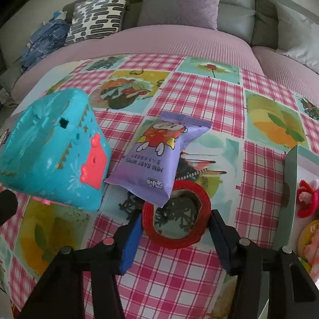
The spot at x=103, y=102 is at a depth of 20.9 centimeters.
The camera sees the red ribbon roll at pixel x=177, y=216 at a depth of 12.1 centimeters.
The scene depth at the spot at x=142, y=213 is 11.3 centimeters.
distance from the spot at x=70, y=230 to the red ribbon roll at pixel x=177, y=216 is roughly 10.9 centimeters
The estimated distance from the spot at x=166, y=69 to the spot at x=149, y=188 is 23.4 centimeters.
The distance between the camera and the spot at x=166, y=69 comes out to 24.6 centimeters.
